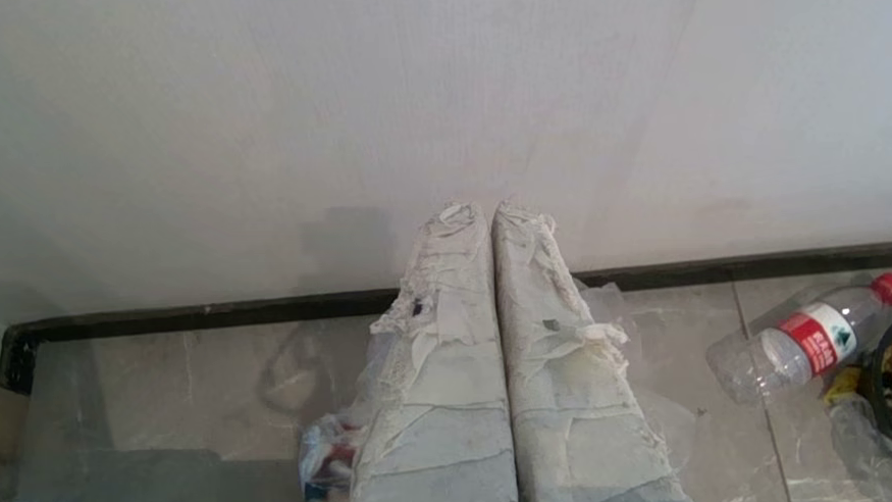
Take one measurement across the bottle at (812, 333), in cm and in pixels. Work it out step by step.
Physical size ≈ 6.4 cm
Edges: (800, 308), (829, 368)
Size in pixels = √((829 − 800)² + (368 − 308)²) = 67 px
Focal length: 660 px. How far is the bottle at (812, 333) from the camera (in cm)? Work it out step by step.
Distance from the camera = focal length × physical size / size in pixels = 660 × 6.4 / 67 = 63.0 cm
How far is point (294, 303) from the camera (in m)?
0.75
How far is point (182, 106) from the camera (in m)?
0.42
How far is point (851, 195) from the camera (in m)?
0.60
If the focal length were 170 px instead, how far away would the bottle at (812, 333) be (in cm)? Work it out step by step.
Distance from the camera = focal length × physical size / size in pixels = 170 × 6.4 / 67 = 16.2 cm
